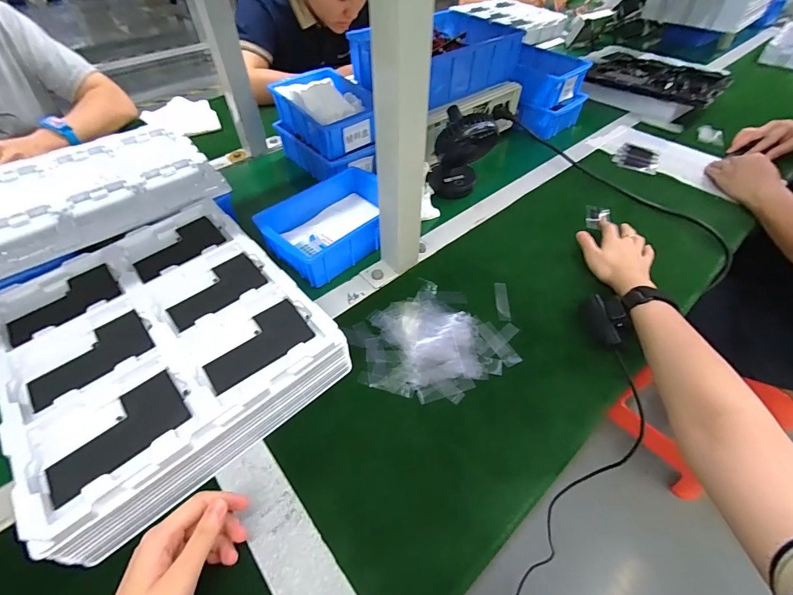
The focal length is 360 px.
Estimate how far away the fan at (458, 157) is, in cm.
61.0
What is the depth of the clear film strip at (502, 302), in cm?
48.2
